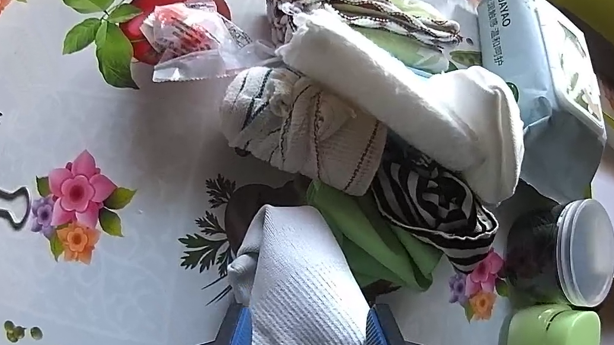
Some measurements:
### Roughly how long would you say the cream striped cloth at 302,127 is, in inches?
Around 3.0 in long.

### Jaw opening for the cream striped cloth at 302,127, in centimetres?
It measures about 4.3 cm.

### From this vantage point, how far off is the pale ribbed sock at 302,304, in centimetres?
Somewhere near 14.2 cm.

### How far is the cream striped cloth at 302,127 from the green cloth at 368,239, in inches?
About 2.5 in apart.

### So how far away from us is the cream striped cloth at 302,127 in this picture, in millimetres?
Looks like 154 mm.

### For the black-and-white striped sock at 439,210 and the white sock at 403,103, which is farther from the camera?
The black-and-white striped sock is the more distant one.

